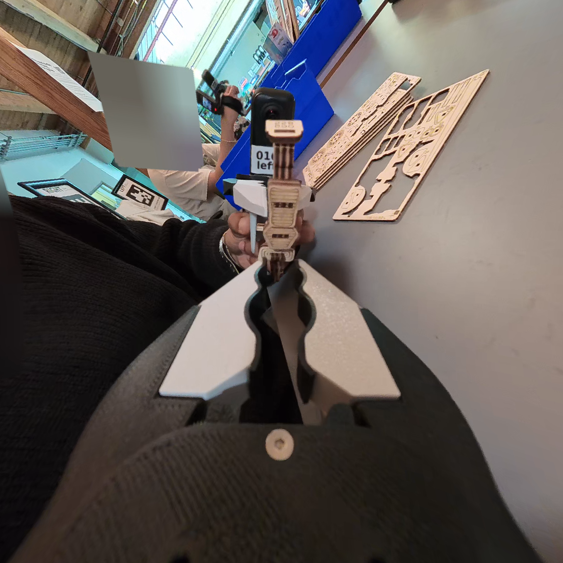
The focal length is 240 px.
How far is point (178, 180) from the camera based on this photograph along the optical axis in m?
1.113

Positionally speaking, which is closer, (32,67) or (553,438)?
(553,438)

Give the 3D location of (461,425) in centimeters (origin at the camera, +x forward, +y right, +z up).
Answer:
(5.7, 4.3, -3.5)

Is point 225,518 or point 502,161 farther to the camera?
point 502,161

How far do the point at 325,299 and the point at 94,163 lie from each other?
600.3 cm

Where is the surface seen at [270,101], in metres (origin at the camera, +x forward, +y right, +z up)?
(0.234, -0.011, 0.178)

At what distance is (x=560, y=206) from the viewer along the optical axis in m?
0.127

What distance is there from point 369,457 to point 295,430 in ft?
0.051

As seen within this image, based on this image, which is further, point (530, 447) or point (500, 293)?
point (500, 293)

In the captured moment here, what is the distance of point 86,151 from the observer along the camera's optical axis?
4.719m

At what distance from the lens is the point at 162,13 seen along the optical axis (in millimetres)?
4479

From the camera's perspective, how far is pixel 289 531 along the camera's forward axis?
0.129 feet

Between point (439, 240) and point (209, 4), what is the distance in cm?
679.9

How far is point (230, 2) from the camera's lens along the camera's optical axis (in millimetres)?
4369

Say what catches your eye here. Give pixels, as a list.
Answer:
- blue bin [292,91]

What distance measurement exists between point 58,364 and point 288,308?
0.668ft

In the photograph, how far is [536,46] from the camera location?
19.1cm

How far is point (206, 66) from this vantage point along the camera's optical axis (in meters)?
4.938
